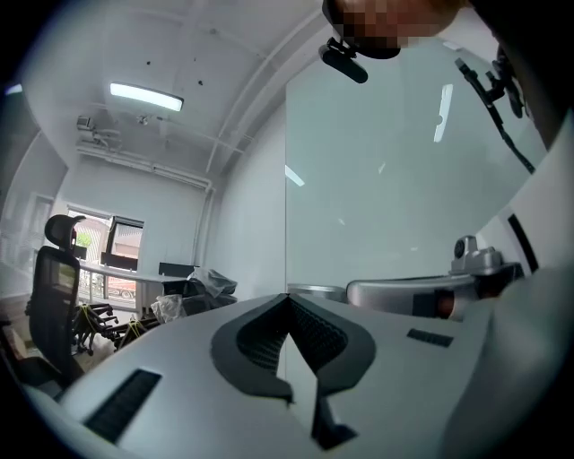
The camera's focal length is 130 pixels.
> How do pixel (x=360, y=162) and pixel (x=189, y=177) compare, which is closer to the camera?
pixel (x=360, y=162)
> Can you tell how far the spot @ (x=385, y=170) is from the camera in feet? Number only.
0.9
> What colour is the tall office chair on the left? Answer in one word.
Black
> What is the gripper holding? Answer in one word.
Nothing
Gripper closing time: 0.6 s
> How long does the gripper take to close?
The gripper takes 0.6 s to close.
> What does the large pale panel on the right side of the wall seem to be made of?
It seems to be made of smooth, shiny glass.
